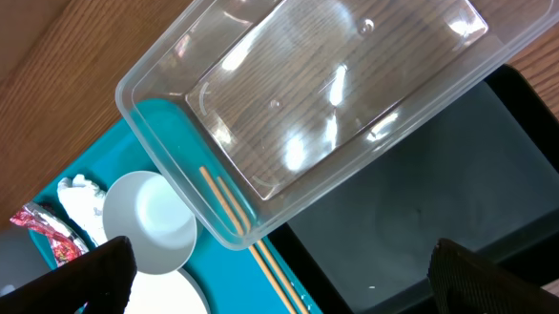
<question>How far do the fingertips need to slide left or right to match up with the crinkled red snack wrapper @ (31,218) in inches? No need to be exact. Answer in JSON. Positive means right.</question>
<answer>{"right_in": -13}</answer>
<question>How far must you still advance to be level with the crinkled red snack wrapper @ (31,218) in inches? No need to be exact. Answer in JSON.</question>
<answer>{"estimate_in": 10}</answer>
<question>Ignoring left-right and up-down, how far ahead of the fingers along the approach axis is the white bowl @ (148,215) in inches? No need to be exact. Answer in JSON.</question>
<answer>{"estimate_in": 9}</answer>
<question>In this wrist-cam shot, is the white bowl @ (148,215) on the left or the right side of the fingers? Answer in JSON.</question>
<answer>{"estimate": "left"}</answer>
